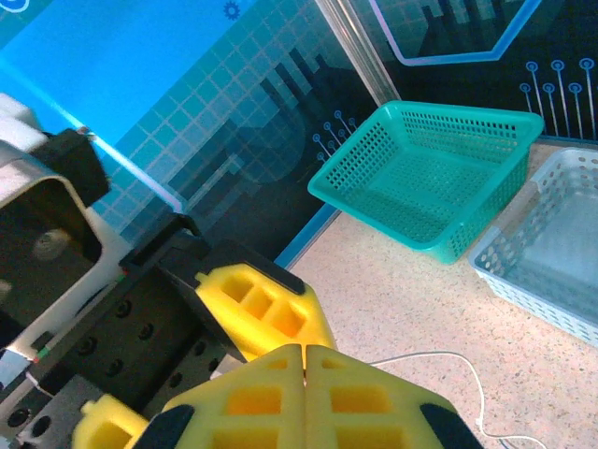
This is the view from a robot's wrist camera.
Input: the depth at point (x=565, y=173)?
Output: about 48.8 centimetres
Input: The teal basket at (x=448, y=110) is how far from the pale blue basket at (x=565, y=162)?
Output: about 21.5 centimetres
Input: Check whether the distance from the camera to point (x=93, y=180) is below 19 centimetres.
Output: yes
